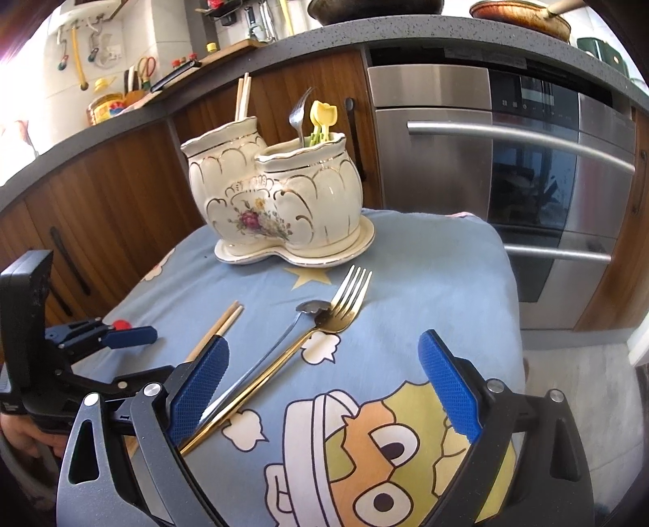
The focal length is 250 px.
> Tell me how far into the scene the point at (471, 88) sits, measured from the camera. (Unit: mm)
264 mm or so.
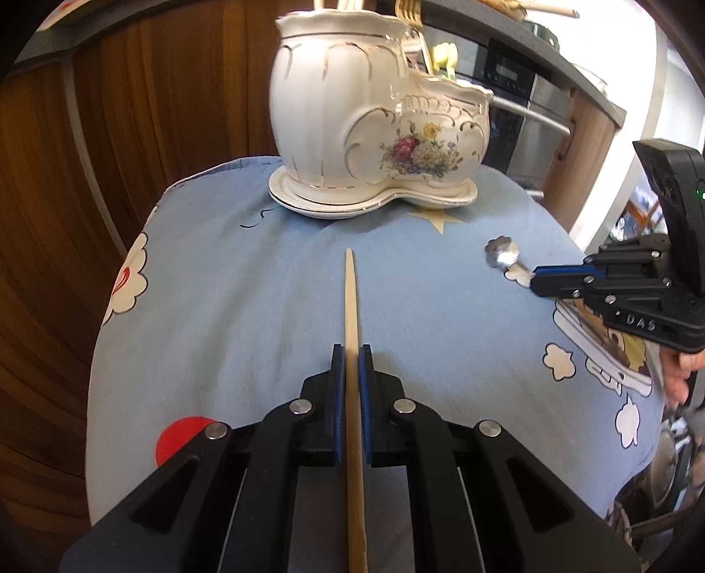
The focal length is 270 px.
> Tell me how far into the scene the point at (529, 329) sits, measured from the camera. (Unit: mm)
147 mm or so.
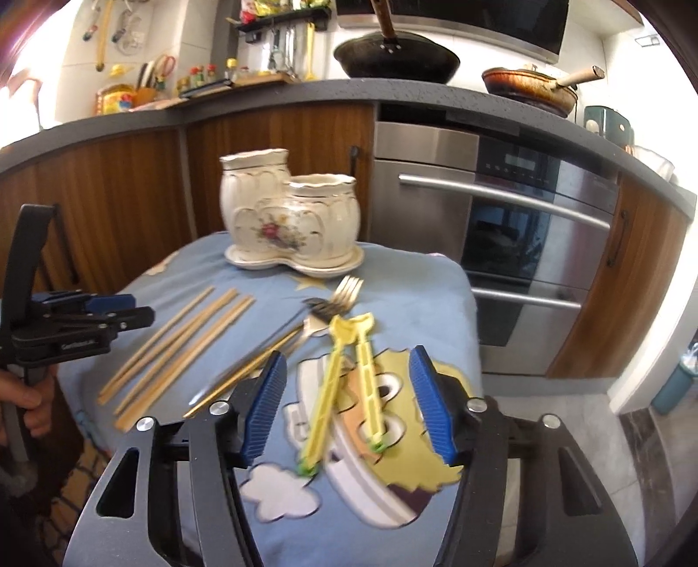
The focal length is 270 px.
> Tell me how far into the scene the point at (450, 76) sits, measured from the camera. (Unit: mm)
537 mm or so.
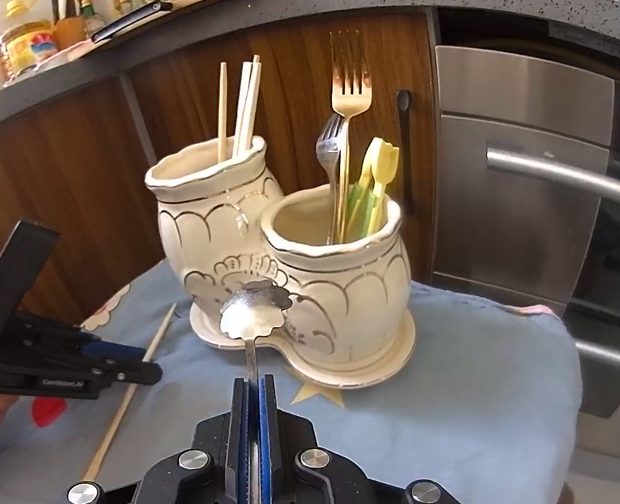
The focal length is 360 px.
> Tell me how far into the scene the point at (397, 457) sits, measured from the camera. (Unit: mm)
189 mm or so.
